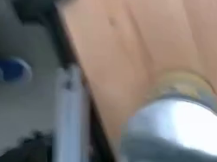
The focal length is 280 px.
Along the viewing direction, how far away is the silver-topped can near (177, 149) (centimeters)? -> 15.3cm
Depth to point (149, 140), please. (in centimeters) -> 15.7cm
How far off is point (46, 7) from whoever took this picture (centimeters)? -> 25.5cm
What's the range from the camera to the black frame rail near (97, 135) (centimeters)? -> 27.4cm
